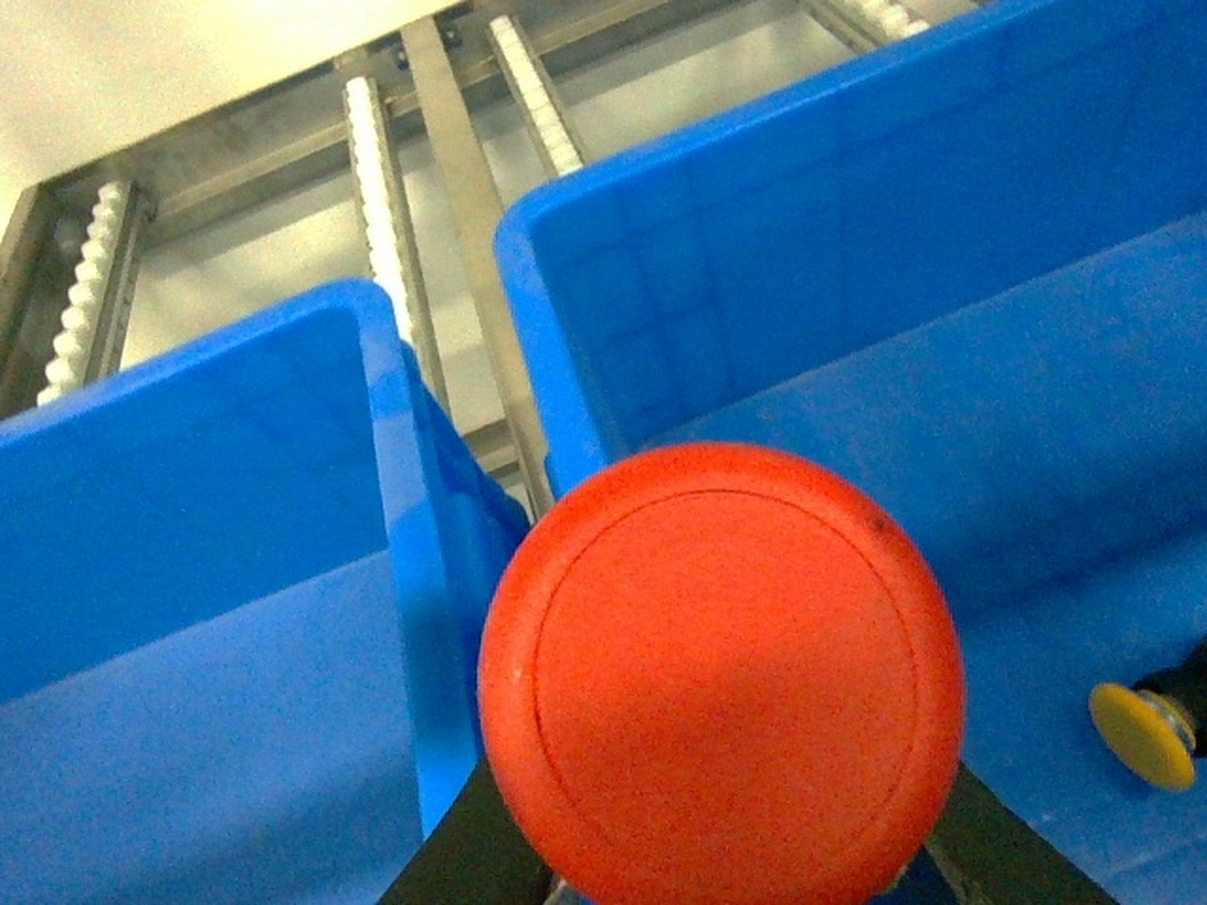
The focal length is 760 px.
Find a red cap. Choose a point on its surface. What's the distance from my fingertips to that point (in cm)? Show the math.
Where the fingertips would meet: at (685, 644), depth ≈ 10.0 cm
Red cap: at (723, 679), depth ≈ 5.8 cm
Forward = object depth - fingertip depth = 5.8 - 10.0 = -4.2 cm
Right of the fingertips ≈ -0.1 cm
Down from the fingertips ≈ -0.7 cm
Total distance = √(forward² + right² + down²) = √((-4.2)² + (-0.1)² + (-0.7)²) = 4.3 cm
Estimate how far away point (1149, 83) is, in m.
0.324
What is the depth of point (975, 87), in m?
0.298
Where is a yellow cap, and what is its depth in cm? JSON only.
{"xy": [1141, 734], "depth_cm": 25.9}
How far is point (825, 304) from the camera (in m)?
0.369
